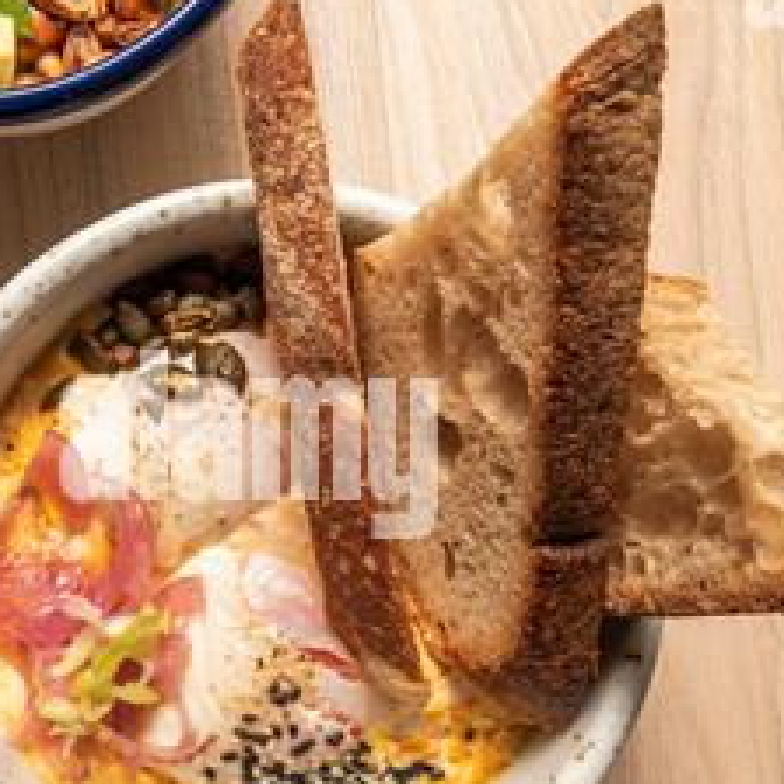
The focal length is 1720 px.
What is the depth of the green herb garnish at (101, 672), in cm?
40.5
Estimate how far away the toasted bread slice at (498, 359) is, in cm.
36.5
